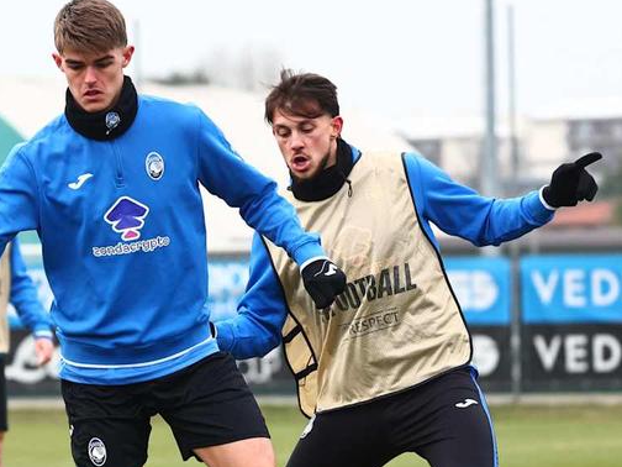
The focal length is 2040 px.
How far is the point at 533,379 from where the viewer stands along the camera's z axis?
29605 mm

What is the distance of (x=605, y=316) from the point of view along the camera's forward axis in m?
29.4

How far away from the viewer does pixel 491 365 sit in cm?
2967

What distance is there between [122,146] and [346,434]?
1.32 metres

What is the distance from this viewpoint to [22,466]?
20915mm

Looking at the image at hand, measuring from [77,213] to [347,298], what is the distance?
109cm

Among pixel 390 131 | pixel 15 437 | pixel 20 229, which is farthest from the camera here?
pixel 390 131

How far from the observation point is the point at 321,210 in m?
7.27

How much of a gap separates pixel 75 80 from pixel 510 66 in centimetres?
3491

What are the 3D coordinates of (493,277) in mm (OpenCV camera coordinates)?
(2604, 634, 29692)

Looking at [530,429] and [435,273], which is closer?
[435,273]

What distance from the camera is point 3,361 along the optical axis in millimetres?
12132

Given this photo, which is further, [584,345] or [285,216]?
[584,345]

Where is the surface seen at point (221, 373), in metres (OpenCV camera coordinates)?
(-0.30, 0.47, 6.80)

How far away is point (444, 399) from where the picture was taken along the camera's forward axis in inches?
277

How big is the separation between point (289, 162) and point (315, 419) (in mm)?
940

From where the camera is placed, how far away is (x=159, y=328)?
21.9 feet

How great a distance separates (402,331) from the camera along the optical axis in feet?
23.4

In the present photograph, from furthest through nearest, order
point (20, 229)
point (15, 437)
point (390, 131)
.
1. point (390, 131)
2. point (15, 437)
3. point (20, 229)

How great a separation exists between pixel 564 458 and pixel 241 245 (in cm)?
2015

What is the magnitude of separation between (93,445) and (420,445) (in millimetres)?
1146

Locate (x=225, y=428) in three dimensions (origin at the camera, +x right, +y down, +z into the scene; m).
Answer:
(-0.28, 0.64, 6.70)
